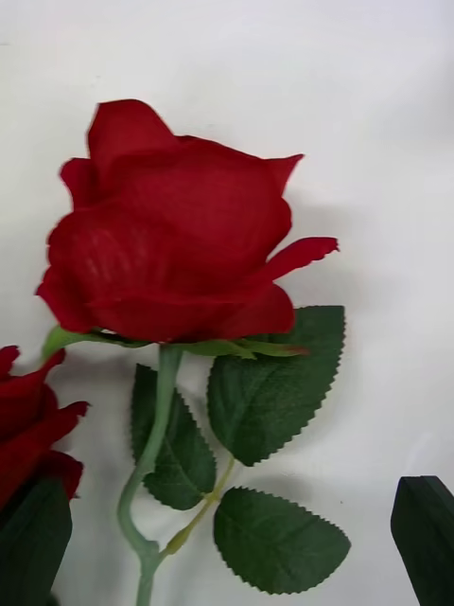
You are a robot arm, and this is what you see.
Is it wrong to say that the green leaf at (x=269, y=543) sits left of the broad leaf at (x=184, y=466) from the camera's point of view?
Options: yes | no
yes
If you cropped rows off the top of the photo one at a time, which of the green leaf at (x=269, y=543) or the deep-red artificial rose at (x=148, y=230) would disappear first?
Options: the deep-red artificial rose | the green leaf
the deep-red artificial rose
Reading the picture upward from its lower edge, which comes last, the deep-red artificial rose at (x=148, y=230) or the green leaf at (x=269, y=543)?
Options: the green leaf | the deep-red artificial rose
the deep-red artificial rose
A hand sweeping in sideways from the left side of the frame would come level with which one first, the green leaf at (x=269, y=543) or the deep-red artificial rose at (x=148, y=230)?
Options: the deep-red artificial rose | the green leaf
the deep-red artificial rose
